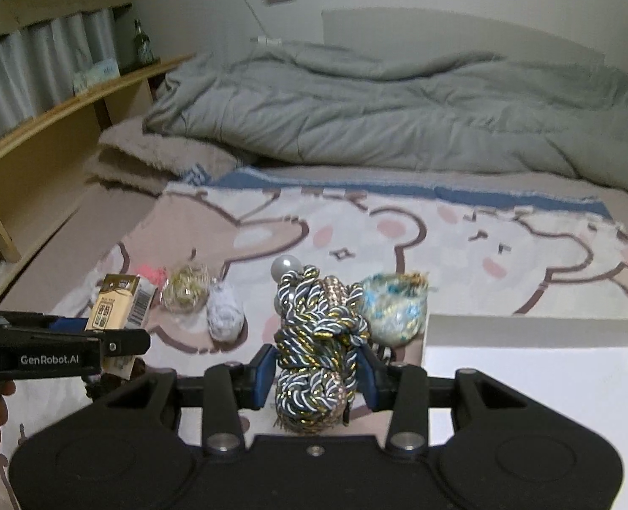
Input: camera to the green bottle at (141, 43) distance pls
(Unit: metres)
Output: ~0.979 m
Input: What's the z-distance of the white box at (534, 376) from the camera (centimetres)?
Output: ~25.3 cm
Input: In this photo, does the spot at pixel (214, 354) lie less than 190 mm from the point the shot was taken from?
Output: No
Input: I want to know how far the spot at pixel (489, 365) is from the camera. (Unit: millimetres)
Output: ~277 mm
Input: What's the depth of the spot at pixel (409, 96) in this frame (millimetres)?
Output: ~777 mm
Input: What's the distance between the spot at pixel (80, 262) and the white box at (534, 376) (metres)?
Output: ~0.799 m
